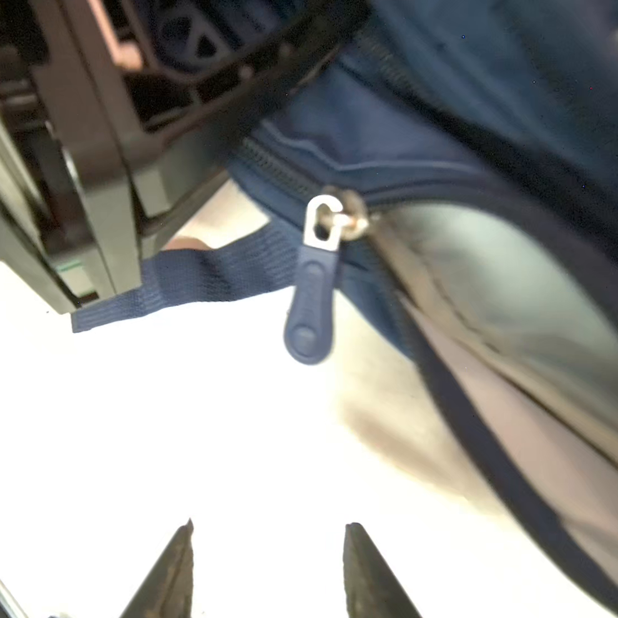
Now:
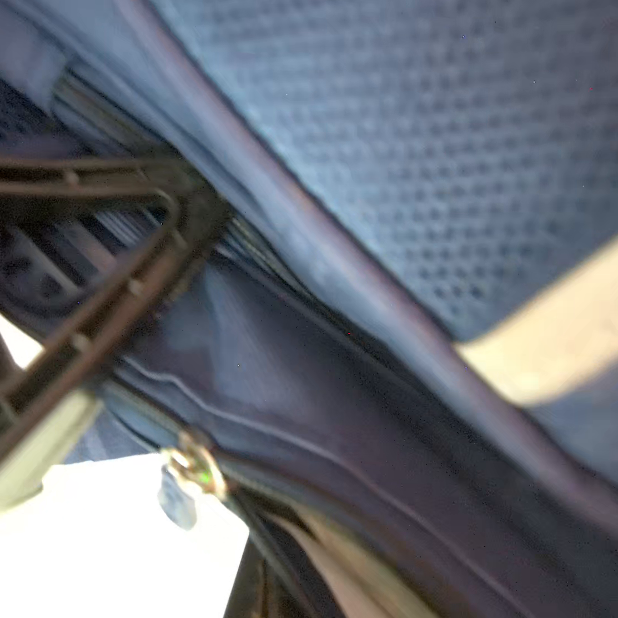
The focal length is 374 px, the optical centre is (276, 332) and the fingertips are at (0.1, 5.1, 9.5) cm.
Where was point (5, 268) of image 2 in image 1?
[163, 28]
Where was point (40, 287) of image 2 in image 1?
[195, 47]
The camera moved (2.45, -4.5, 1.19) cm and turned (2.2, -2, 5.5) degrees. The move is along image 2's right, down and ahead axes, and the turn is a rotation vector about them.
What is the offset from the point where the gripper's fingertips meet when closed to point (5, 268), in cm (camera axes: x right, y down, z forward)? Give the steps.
Match in image 1: (163, 28)
Lens distortion: small, but non-square pixels can throw off triangulation
Depth by eye ≈ 7.5 cm
Right of the camera = (x - centre x) · depth / focal length = (5 - 276) · 7.5 / 374 = -5.4 cm
Down from the camera = (y - centre y) · depth / focal length = (268 - 332) · 7.5 / 374 = -1.3 cm
Offset = (right, down, depth) - fingertips = (-5.4, -1.3, 7.5) - (0.1, 5.1, 9.5) = (-5.5, -6.4, -2.0) cm
Between the fingers? no
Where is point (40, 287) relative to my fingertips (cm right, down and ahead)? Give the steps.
Match in image 1: (195, 47)
Lens distortion: small
Without the rotation = (195, 47) rotated by (-2.2, 2, -5.5) degrees = (185, 79)
Parallax in y = 79 - 287 = -208 px
Pixels from centre = 79 - 332 = -253 px
Depth = (focal length · move down - pixels from centre · move ahead) / parallax = (374 · (-4.5) - (-253) · 1.19) / (-208) = (-1683 - (-301.07)) / (-208) = -1381.93 / (-208) = 6.6 cm
Right of the camera = (x - centre x) · depth / focal length = (40 - 276) · 6.6 / 374 = -4.2 cm
Down from the camera = (y - centre y) · depth / focal length = (287 - 332) · 6.6 / 374 = -0.8 cm
Offset = (right, down, depth) - fingertips = (-4.2, -0.8, 6.6) - (0.1, 5.1, 9.5) = (-4.3, -5.9, -2.9) cm
Between the fingers? no
